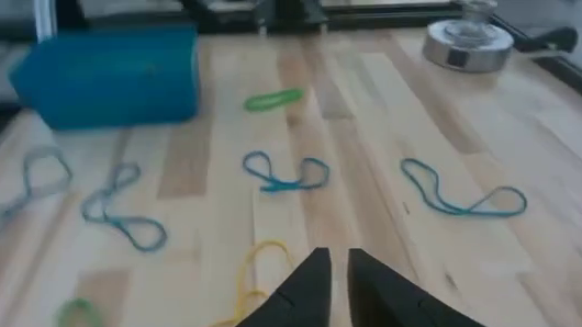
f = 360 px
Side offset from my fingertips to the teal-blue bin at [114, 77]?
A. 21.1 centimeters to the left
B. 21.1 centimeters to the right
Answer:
A
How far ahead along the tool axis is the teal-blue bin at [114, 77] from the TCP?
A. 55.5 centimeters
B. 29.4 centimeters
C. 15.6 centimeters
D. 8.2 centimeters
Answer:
B
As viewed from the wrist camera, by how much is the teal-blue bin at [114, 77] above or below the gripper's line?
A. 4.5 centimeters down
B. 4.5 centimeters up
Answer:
B
